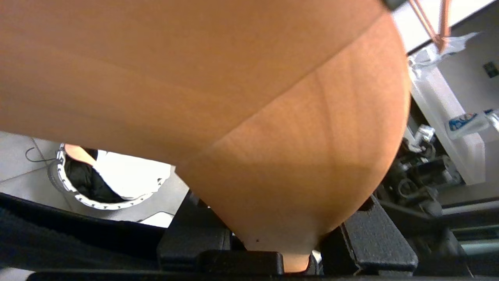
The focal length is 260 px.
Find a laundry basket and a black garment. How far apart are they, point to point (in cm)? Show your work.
Laundry basket: pixel (63, 184), depth: about 82.1 cm
Black garment: pixel (84, 176), depth: about 87.4 cm
Offset across the image: about 3.7 cm
Depth offset = 87.4 - 82.1 = 5.3 cm
Total distance = sqrt(offset across the image^2 + depth offset^2) = sqrt(3.7^2 + 5.3^2) = 6.5 cm
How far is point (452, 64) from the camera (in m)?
1.718
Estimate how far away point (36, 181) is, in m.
1.007
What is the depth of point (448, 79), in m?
1.759
